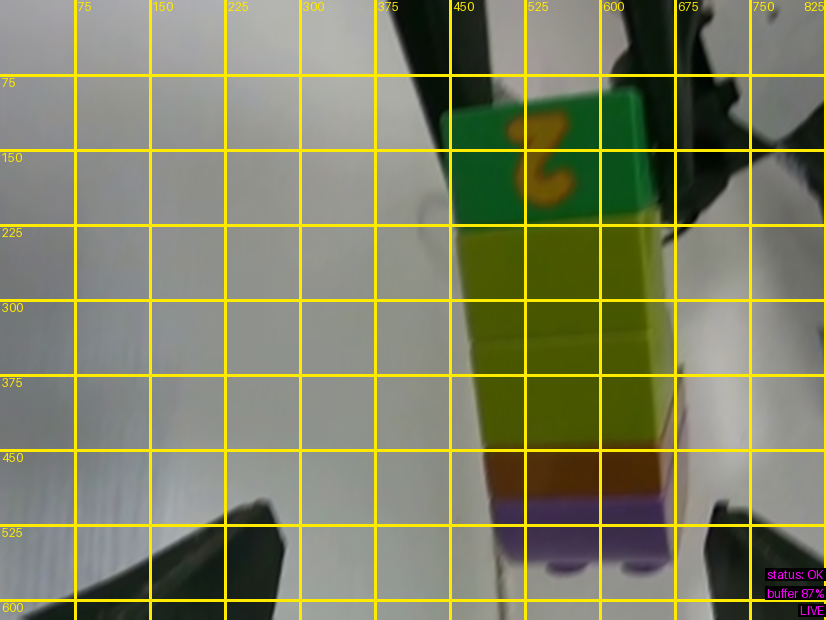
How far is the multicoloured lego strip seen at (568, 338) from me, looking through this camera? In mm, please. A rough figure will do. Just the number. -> 154
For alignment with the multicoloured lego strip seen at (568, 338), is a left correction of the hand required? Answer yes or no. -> No
